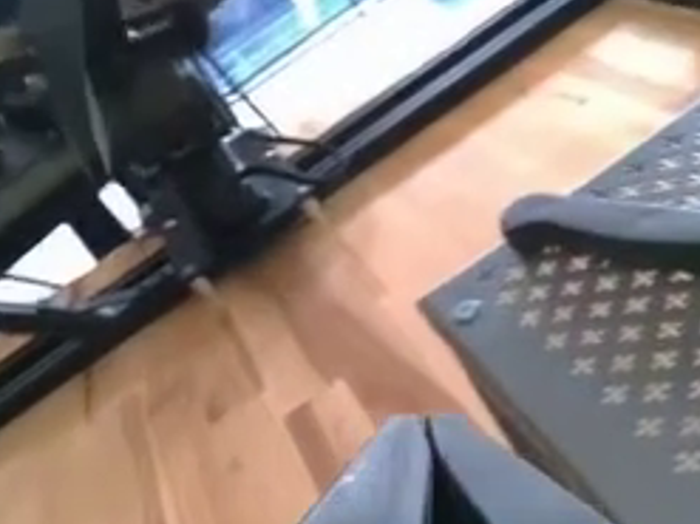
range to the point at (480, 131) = 70.2 cm
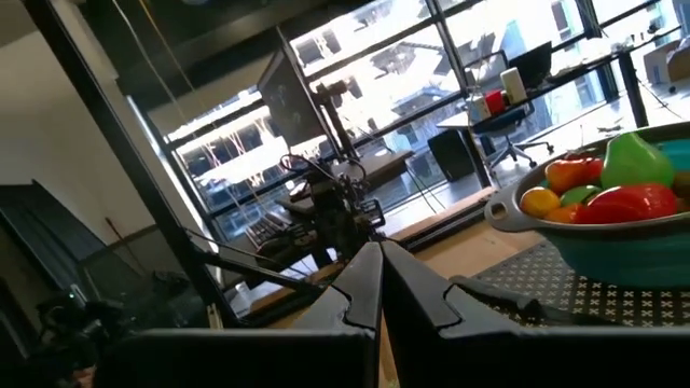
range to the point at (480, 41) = 366.9 cm
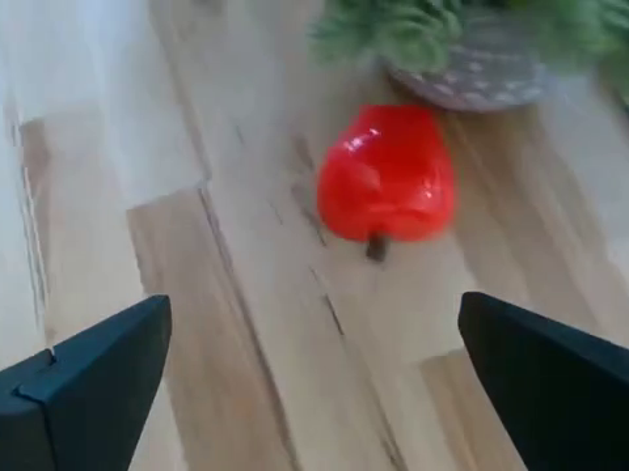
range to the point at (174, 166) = 18.9 cm
